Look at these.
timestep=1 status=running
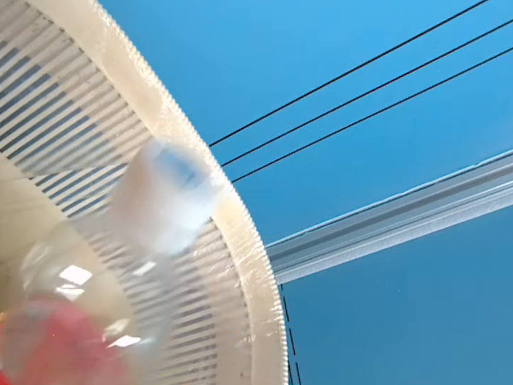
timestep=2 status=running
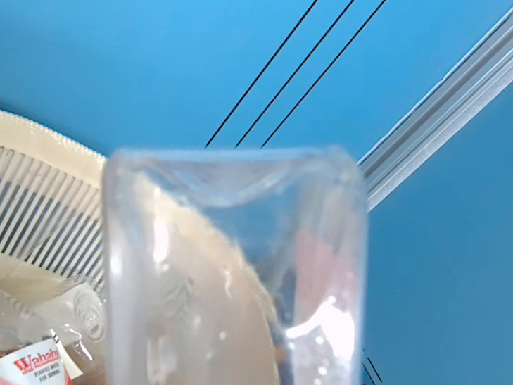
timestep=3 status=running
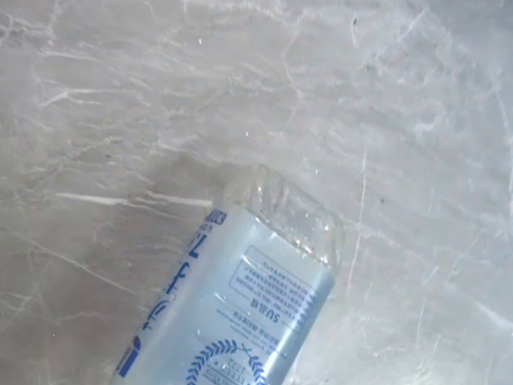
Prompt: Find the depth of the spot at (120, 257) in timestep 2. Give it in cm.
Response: 6.8

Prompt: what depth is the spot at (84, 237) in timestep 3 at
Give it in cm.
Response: 21.4

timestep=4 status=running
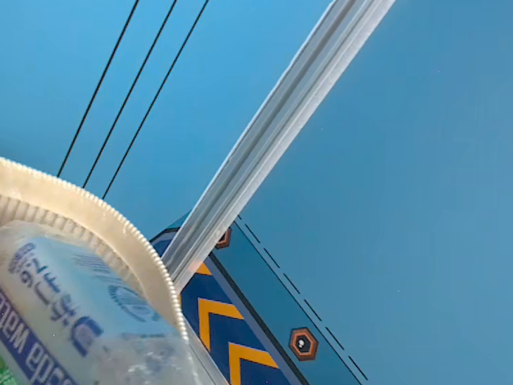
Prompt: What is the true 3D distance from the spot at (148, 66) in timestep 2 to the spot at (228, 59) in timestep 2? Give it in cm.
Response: 7.2

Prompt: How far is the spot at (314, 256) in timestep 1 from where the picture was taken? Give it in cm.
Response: 66.5

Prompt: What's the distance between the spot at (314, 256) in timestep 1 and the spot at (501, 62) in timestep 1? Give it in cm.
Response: 33.0

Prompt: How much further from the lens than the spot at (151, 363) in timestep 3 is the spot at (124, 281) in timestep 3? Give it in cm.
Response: 5.5

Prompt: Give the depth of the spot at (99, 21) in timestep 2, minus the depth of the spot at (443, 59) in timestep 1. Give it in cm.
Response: -8.0

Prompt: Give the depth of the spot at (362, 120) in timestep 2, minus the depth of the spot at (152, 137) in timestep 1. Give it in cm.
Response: 32.3

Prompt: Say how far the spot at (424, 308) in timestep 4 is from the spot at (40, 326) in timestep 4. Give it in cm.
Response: 46.0

